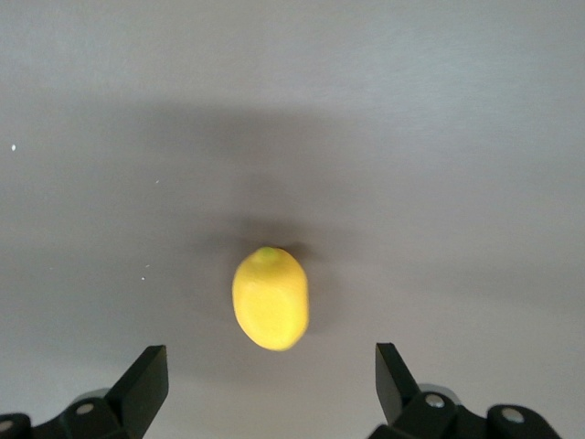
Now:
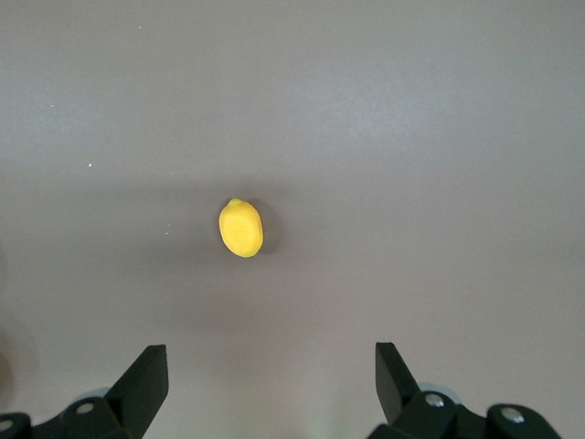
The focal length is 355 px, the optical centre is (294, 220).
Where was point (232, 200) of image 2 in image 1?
[261, 252]
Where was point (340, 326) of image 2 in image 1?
out of view
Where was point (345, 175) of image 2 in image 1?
[474, 228]
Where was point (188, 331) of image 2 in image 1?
[171, 419]
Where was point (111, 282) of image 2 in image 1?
[56, 336]
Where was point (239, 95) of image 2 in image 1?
[296, 52]
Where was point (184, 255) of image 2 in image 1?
[171, 316]
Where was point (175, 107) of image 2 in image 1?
[172, 63]
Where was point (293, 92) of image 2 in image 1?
[407, 59]
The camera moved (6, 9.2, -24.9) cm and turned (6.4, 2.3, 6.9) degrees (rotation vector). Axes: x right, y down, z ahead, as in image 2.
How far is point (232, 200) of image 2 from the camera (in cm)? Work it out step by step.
Same point in image 1: (261, 252)
Lens distortion: small
Corrected for the turn = (261, 252) rotated by (-6.4, -2.3, -6.9) degrees = (252, 297)
Disparity in y = 297 - 200 = 97 px
Pixels from centre = 297 - 220 = 77 px
Depth = (focal length * move down - pixels from centre * move ahead) / disparity = (355 * 9.2 - 77 * (-24.9)) / 97 = (3266 - (-1917.3)) / 97 = 5183.3 / 97 = 53.4 cm
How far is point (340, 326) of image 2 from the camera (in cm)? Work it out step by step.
Same point in image 1: out of view, so can't triangulate
Depth ≈ 60.1 cm
